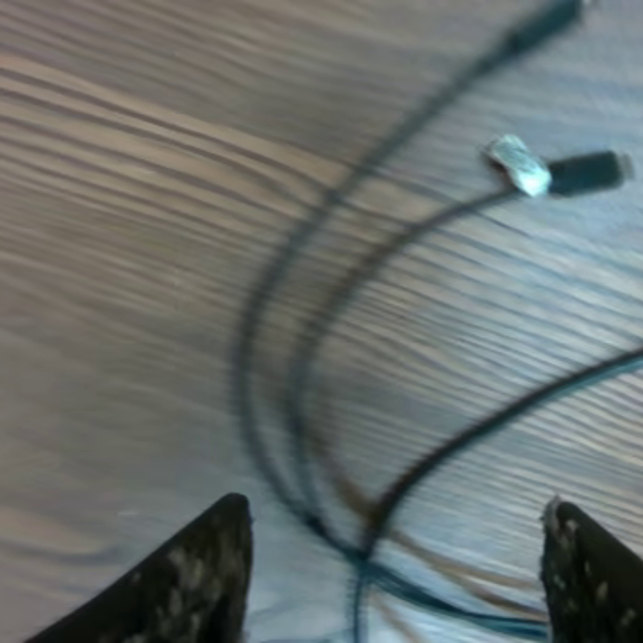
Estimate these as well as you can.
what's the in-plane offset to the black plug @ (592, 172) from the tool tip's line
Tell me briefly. Go 6.4 centimeters to the right and 3.2 centimeters up.
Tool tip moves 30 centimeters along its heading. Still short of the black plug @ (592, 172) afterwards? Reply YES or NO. NO
